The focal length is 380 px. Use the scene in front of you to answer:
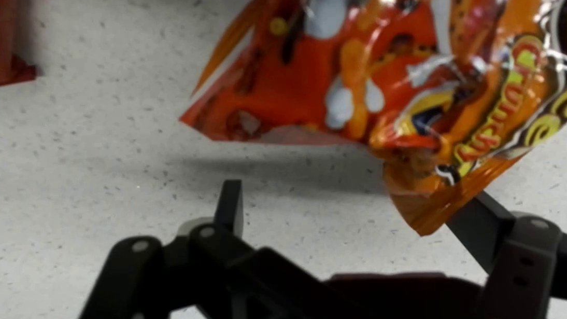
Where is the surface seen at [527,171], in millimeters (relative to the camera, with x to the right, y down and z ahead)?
(104, 5, 166)

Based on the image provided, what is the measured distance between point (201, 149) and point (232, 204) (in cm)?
4.1

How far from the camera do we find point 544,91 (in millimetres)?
91

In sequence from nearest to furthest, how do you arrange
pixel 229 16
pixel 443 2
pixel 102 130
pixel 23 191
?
pixel 443 2, pixel 229 16, pixel 102 130, pixel 23 191

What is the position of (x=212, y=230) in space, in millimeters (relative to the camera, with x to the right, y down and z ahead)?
(-22, 22, 117)

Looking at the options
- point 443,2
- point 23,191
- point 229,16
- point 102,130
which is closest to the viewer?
point 443,2

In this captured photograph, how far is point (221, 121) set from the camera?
9.7 centimetres

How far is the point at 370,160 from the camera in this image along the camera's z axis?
16.5 centimetres

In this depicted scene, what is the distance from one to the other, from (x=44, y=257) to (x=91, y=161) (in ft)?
0.314

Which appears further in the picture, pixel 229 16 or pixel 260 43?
pixel 229 16

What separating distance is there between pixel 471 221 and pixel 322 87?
92 millimetres

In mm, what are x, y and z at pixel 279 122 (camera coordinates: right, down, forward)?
(-1, -9, 91)

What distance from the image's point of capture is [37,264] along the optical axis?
9.08 inches

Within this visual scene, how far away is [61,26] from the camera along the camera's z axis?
0.433 feet

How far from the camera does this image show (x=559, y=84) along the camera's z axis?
0.091 metres

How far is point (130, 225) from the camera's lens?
202mm

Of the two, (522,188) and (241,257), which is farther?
(522,188)

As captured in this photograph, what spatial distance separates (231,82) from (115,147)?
0.325 ft

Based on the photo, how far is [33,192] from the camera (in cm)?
18.8

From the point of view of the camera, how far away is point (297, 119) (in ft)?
0.295

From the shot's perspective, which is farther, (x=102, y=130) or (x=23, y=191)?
(x=23, y=191)

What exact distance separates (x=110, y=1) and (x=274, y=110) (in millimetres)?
78
